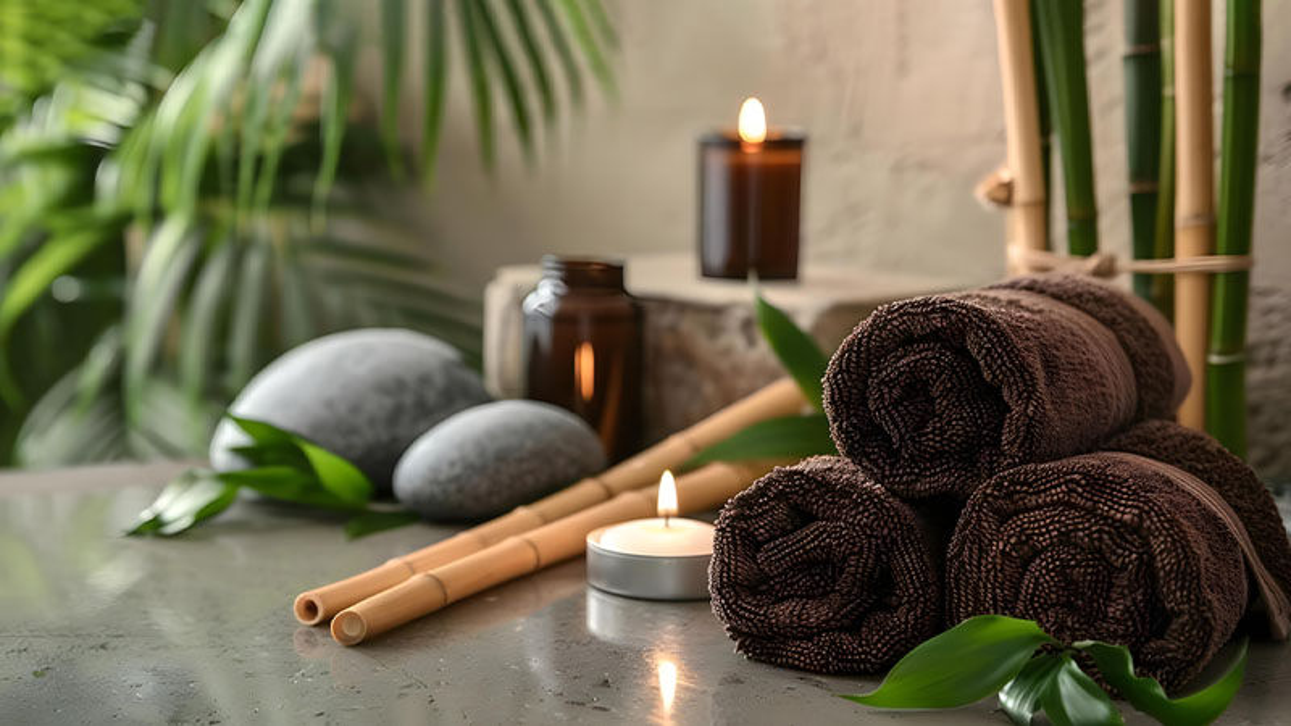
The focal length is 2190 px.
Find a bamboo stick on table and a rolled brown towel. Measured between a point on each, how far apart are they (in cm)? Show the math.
Bamboo stick on table: pixel (559, 504), depth ≈ 78.4 cm
Rolled brown towel: pixel (996, 379), depth ≈ 61.1 cm
Difference across the image ≈ 13.7 cm
Depth difference = 78.4 - 61.1 = 17.3 cm
Total distance = √(difference across the image² + depth difference²) = √(13.7² + 17.3²) = 22.1 cm
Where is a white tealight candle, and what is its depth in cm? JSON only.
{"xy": [652, 554], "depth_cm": 70.7}
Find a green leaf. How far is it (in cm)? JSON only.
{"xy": [959, 665], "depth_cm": 58.7}
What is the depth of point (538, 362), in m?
0.877
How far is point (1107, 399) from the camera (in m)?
0.644
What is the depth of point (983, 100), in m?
0.912
